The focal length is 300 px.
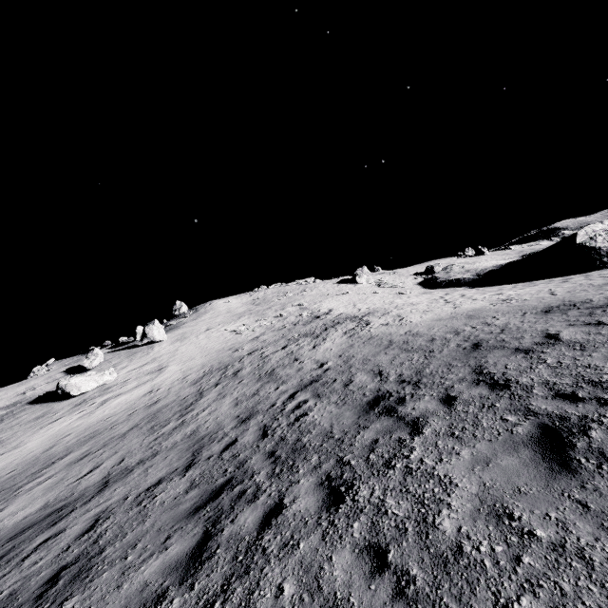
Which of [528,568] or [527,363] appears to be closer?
[528,568]

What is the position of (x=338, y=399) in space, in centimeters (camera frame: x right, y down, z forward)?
(103, 284, 904)

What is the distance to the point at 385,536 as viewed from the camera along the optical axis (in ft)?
11.5

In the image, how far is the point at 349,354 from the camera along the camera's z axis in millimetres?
13859

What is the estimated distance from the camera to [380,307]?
28.0 metres

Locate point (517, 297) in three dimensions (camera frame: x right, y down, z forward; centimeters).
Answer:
(1169, -34, 1666)

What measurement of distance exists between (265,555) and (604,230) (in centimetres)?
4505

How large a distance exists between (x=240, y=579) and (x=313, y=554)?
3.06 feet

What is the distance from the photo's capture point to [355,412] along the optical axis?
7.62m

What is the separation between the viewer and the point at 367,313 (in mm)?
24125

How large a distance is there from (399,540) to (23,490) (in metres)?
13.6

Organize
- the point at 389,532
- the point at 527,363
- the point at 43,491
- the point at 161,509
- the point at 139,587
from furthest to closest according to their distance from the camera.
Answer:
the point at 43,491, the point at 527,363, the point at 161,509, the point at 139,587, the point at 389,532

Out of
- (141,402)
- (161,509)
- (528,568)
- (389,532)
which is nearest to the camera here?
(528,568)

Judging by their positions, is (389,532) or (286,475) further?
(286,475)

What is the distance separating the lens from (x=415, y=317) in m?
17.6

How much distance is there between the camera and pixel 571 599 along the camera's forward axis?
2309 millimetres

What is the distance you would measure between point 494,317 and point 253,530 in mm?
12154

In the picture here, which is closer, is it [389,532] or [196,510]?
[389,532]

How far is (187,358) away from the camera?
25.5 meters

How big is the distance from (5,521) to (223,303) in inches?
1915

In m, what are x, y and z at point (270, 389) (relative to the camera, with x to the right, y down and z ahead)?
(-1.39, 3.54, 12.52)

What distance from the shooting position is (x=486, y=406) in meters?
5.64

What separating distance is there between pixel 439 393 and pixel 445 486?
325 cm
